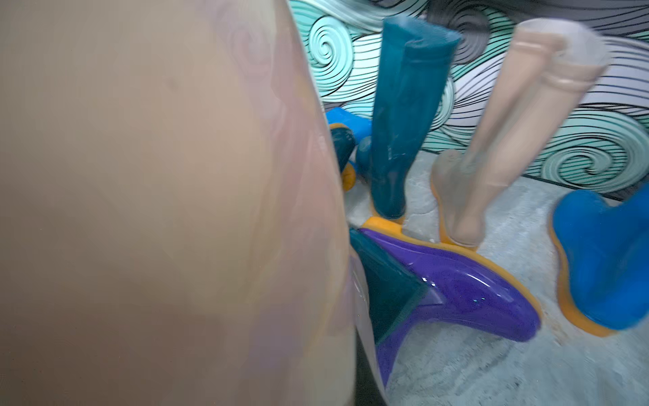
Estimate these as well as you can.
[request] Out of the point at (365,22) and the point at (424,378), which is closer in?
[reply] the point at (424,378)
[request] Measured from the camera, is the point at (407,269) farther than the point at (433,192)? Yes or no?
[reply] no
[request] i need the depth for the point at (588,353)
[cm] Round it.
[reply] 28 cm
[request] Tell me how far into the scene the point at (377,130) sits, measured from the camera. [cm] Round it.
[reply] 33 cm
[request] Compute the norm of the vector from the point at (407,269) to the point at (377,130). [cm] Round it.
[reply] 18 cm
